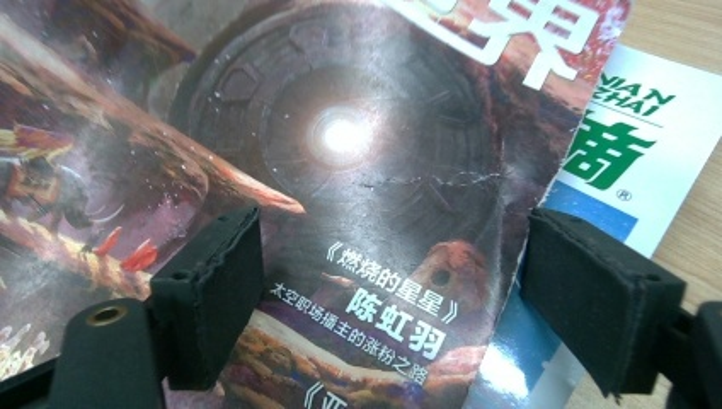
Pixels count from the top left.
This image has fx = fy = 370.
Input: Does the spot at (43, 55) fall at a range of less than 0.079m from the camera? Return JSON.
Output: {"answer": false}
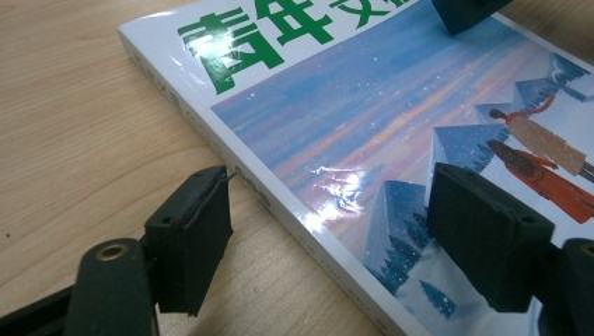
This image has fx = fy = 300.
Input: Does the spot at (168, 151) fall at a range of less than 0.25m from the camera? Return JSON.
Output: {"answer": true}
